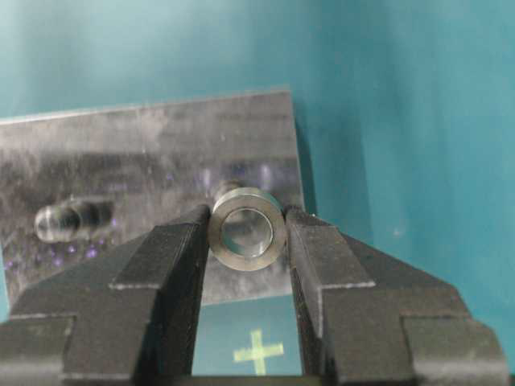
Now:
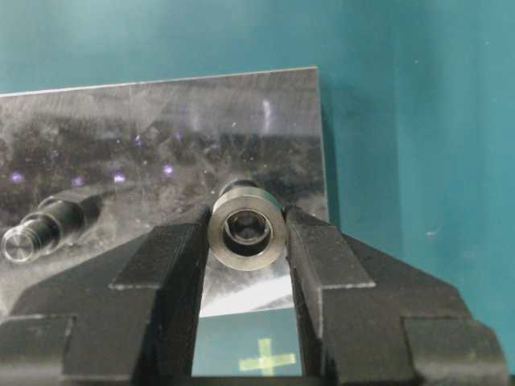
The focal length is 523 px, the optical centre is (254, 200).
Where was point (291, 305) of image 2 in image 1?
[279, 294]
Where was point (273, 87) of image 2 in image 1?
[254, 108]
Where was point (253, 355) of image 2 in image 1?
[246, 345]
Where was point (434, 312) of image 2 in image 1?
on the gripper
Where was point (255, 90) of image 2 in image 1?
[239, 110]
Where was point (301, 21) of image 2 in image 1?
[278, 56]
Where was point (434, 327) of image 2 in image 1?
on the gripper
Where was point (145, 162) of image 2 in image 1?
[150, 170]
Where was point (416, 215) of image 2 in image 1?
[383, 216]
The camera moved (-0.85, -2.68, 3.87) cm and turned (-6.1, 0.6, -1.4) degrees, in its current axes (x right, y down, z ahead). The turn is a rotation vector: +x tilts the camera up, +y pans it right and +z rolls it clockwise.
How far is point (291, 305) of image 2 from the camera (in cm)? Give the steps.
Match in image 1: (279, 294)
Lens distortion: small
With the camera's turn undone = (279, 294) rotated by (6.1, -0.6, 1.4) degrees = (272, 238)
Parallax in y = 238 - 305 = -67 px
Pixels from centre = 238 - 200 = 38 px
Depth = (focal length * move down - pixels from centre * move ahead) / parallax = (523 * (-2.68) - 38 * 3.87) / (-67) = (-1401.64 - 147.06) / (-67) = -1548.7 / (-67) = 23.1 cm
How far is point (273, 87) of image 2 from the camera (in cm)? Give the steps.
Match in image 1: (254, 108)
Lens distortion: small
With the camera's turn undone = (254, 108) rotated by (6.1, -0.6, 1.4) degrees = (251, 49)
Parallax in y = 49 - 87 = -38 px
Pixels from centre = 49 - 200 = -151 px
Depth = (focal length * move down - pixels from centre * move ahead) / parallax = (523 * (-2.68) - (-151) * 3.87) / (-38) = (-1401.64 - (-584.37)) / (-38) = -817.27 / (-38) = 21.5 cm
